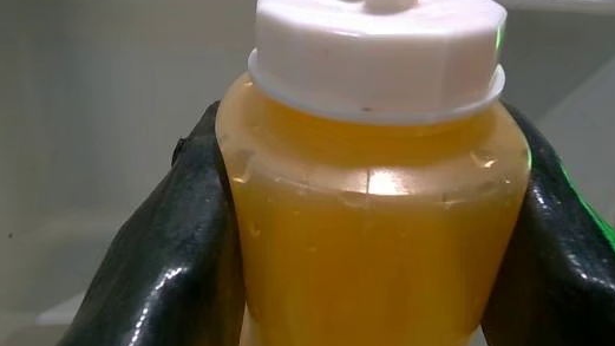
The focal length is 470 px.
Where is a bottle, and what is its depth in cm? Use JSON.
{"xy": [374, 154], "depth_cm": 5.8}
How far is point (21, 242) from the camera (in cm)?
28.1
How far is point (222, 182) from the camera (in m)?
0.063
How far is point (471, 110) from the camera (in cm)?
6.1
